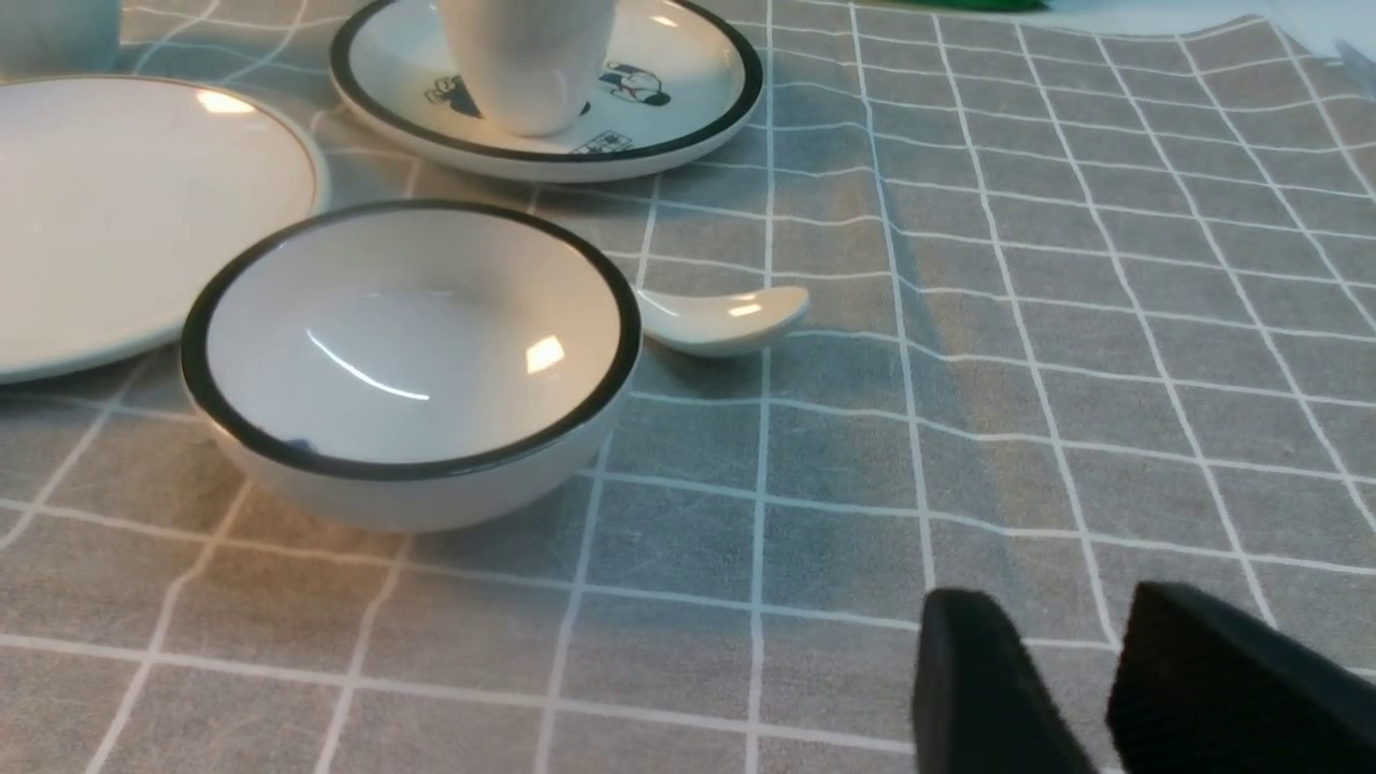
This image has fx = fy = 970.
width of the bowl in scene:
11 cm
range to the spoon at [710, 326]:
32 cm
the cup at [528, 44] camera distance:
38 cm
